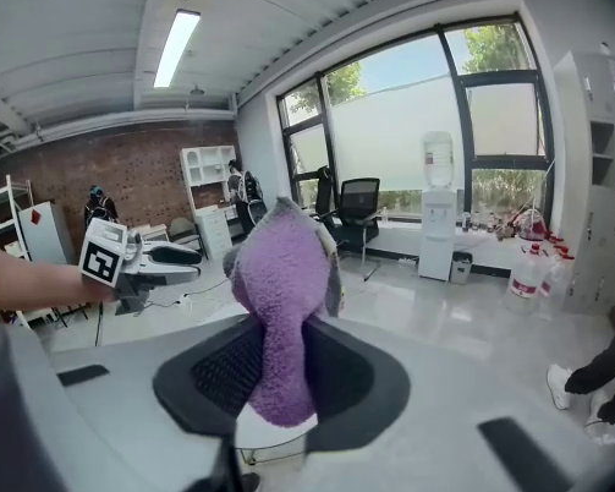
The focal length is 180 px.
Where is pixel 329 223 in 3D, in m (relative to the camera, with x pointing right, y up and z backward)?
(0.274, 0.276, -2.260)

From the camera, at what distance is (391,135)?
1978mm

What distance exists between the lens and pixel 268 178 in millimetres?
3184

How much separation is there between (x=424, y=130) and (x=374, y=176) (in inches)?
33.89

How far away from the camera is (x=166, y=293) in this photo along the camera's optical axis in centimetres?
196.4

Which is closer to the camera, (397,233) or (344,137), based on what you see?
(397,233)

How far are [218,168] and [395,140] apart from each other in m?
2.99

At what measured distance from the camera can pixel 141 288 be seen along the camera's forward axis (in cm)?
22.9

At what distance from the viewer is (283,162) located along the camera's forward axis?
3.03 meters

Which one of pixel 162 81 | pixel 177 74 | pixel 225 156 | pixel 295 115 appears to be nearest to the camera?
pixel 162 81

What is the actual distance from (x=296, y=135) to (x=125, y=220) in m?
3.33

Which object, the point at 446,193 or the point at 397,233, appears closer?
the point at 446,193

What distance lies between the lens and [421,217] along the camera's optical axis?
2130 millimetres

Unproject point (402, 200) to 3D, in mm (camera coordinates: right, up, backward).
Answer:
(1256, 571, -2258)

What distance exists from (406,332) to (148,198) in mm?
3872

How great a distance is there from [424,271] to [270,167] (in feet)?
9.18

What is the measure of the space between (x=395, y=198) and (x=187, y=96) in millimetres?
3847

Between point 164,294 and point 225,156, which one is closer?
point 164,294

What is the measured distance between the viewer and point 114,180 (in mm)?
1906

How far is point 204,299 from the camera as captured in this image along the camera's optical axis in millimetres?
1863

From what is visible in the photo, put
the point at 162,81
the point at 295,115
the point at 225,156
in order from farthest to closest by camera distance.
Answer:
1. the point at 225,156
2. the point at 295,115
3. the point at 162,81

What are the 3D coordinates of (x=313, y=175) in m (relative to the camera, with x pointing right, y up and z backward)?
(0.119, 1.169, -2.937)

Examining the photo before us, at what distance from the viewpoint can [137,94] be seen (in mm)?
1390
